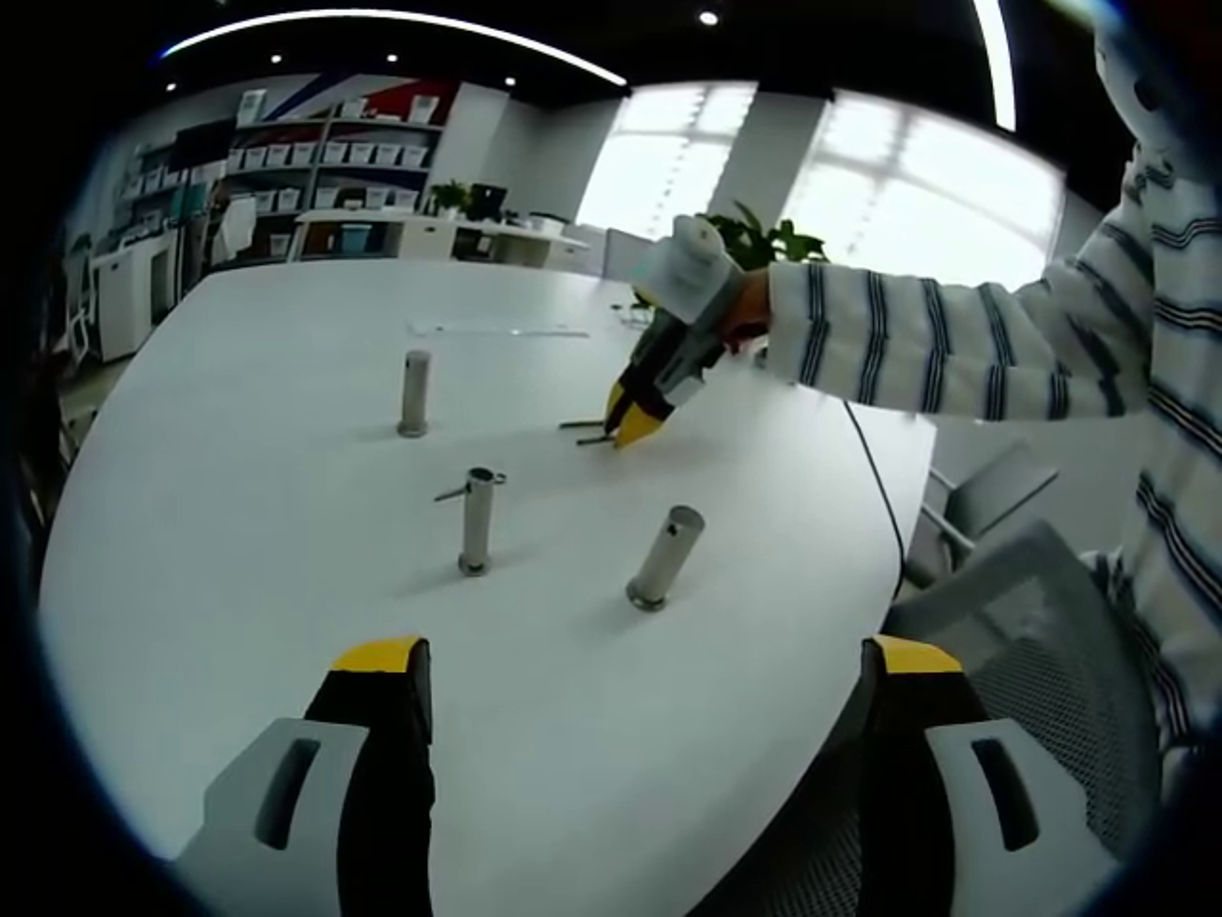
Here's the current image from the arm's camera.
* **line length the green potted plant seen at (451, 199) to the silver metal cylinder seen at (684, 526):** 131.5 inches
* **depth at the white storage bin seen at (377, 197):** 120.3 inches
